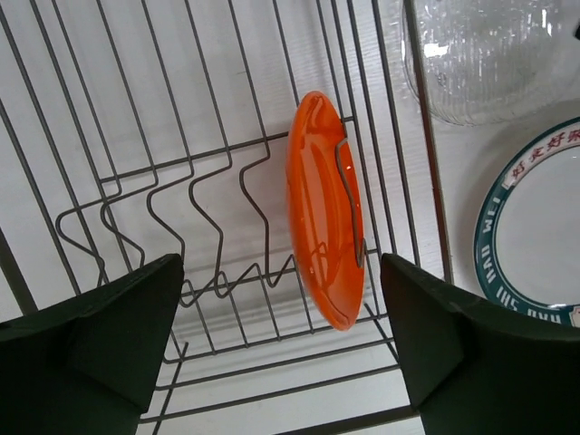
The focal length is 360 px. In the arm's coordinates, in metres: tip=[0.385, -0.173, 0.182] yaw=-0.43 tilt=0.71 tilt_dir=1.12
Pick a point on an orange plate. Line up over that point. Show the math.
Orange plate: at (317, 198)
Spot straight below the gripper: (282, 208)
Error right in the picture ≈ 0.020 m
Error up in the picture ≈ 0.021 m
Picture right, in the arm's axes = (cos(yaw), sin(yaw)) = (cos(-0.43), sin(-0.43)) = (0.909, -0.417)
Picture up, in the arm's axes = (-sin(yaw), cos(yaw)) = (0.417, 0.909)
Move = error right * picture right + error up * picture up = 0.020 * (0.909, -0.417) + 0.021 * (0.417, 0.909) = (0.027, 0.011) m
Goal = tip + move = (0.385, -0.173) + (0.027, 0.011) = (0.412, -0.162) m
Distance to move = sqrt(0.027^2 + 0.011^2) = 0.029 m
Lined up before moving (within 0.02 m)? 0.029 >= 0.02, so no
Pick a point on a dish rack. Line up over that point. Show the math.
Dish rack: at (148, 111)
Spot straight below the gripper: (282, 208)
Error right in the picture ≈ -0.107 m
Error up in the picture ≈ 0.081 m
Picture right, in the arm's axes = (cos(yaw), sin(yaw)) = (cos(-0.43), sin(-0.43)) = (0.909, -0.417)
Picture up, in the arm's axes = (-sin(yaw), cos(yaw)) = (0.417, 0.909)
Move = error right * picture right + error up * picture up = -0.107 * (0.909, -0.417) + 0.081 * (0.417, 0.909) = (-0.063, 0.118) m
Goal = tip + move = (0.385, -0.173) + (-0.063, 0.118) = (0.322, -0.055) m
Distance to move = sqrt((-0.063)^2 + 0.118^2) = 0.134 m
Lined up before moving (within 0.02 m)? 0.134 >= 0.02, so no
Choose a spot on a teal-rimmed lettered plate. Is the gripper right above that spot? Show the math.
Teal-rimmed lettered plate: at (526, 246)
Spot straight below the gripper: (282, 208)
Error right in the picture ≈ 0.218 m
Error up in the picture ≈ -0.037 m
Picture right, in the arm's axes = (cos(yaw), sin(yaw)) = (cos(-0.43), sin(-0.43)) = (0.909, -0.417)
Picture up, in the arm's axes = (-sin(yaw), cos(yaw)) = (0.417, 0.909)
Move = error right * picture right + error up * picture up = 0.218 * (0.909, -0.417) + (-0.037) * (0.417, 0.909) = (0.183, -0.125) m
Goal = tip + move = (0.385, -0.173) + (0.183, -0.125) = (0.568, -0.298) m
Distance to move = sqrt(0.183^2 + (-0.125)^2) = 0.222 m
Lined up (within 0.02 m)? 0.222 >= 0.02, so no
